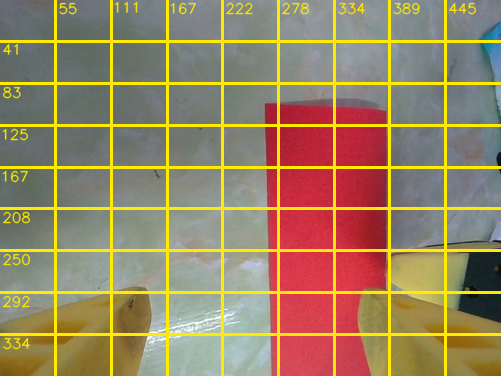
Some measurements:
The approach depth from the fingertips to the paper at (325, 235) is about 9.2 centimeters.
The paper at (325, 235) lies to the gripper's right.
